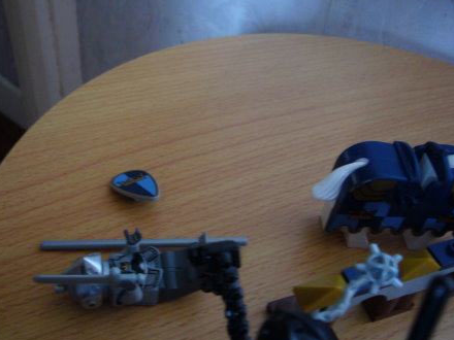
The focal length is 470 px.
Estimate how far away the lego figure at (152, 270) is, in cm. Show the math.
Edge pixels: (36, 275), (239, 266)
Physical size ≈ 6.5 cm
Size in the image = √((239 - 36)² + (275 - 266)²) = 203 px
Depth = focal length × physical size / size in the image = 470 × 6.5 / 203 = 15.0 cm
